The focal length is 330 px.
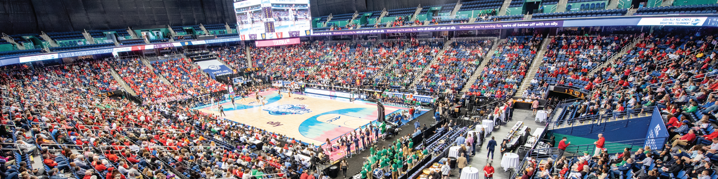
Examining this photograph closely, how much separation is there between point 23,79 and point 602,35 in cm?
4710

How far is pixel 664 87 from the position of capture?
13.9 meters

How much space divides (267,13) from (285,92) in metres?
8.70

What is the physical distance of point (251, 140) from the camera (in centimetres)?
1661

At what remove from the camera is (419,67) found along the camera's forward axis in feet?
99.1

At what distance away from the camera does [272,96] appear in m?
32.8

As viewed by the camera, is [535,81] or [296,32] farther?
[296,32]

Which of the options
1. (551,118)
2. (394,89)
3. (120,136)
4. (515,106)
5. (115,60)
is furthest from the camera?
(115,60)

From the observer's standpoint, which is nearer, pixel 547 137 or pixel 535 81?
pixel 547 137

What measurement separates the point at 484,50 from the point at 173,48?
123ft

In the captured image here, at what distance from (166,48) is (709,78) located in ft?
158

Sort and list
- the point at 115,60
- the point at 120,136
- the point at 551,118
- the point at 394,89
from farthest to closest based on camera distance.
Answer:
the point at 115,60 > the point at 394,89 > the point at 551,118 > the point at 120,136

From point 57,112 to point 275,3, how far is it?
21.6m

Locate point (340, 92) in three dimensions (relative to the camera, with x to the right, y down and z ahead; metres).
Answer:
(-1.73, 0.26, 30.34)

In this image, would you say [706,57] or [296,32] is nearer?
[706,57]

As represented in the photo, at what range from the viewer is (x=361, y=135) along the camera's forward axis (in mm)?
16312

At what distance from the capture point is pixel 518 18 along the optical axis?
87.9 ft

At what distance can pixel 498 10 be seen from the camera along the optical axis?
3008cm

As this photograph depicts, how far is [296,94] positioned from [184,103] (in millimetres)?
10124

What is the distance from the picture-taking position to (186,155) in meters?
13.3

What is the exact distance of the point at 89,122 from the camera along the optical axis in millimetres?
14852

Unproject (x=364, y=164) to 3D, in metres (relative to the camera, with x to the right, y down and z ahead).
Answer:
(0.19, 2.90, 12.77)

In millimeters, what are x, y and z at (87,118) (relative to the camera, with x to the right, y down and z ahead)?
(-12471, 1348, 15203)
